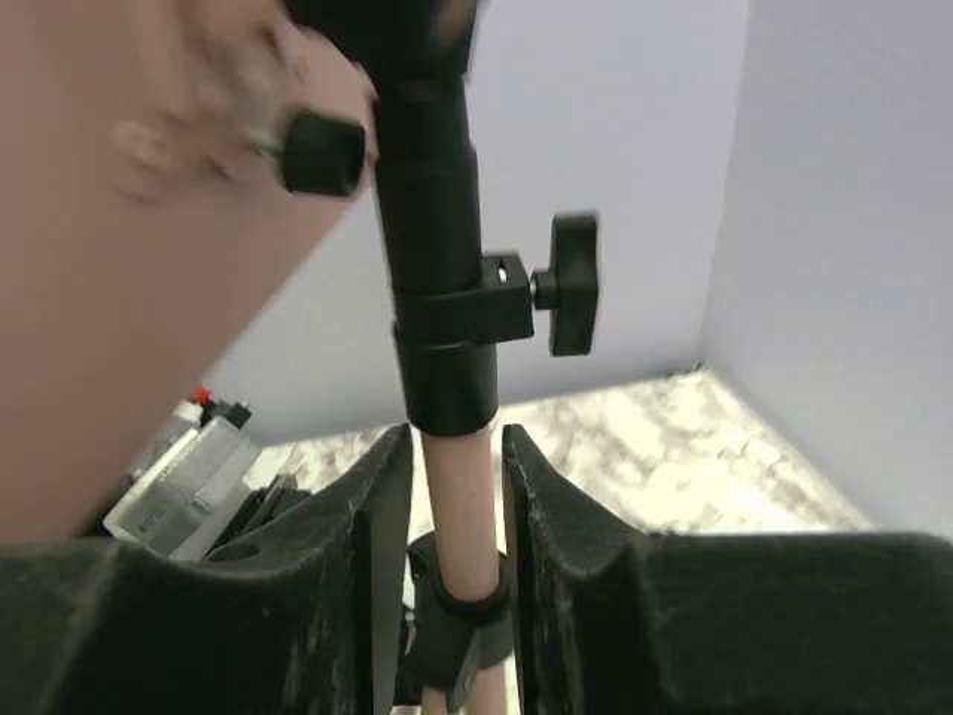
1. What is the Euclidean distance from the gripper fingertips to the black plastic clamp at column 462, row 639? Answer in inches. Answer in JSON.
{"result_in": 3.2}
